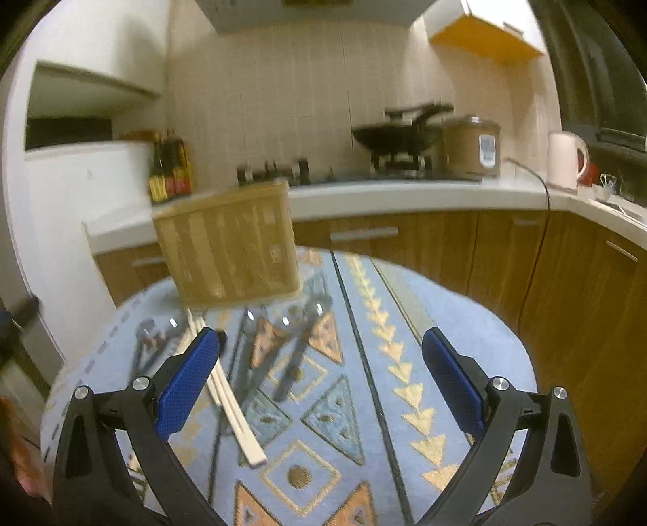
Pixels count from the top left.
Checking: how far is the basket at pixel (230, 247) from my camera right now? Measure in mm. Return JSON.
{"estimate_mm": 292}
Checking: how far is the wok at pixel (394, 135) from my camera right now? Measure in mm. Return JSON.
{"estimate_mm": 638}
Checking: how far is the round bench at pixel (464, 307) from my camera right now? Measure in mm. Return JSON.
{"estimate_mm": 273}
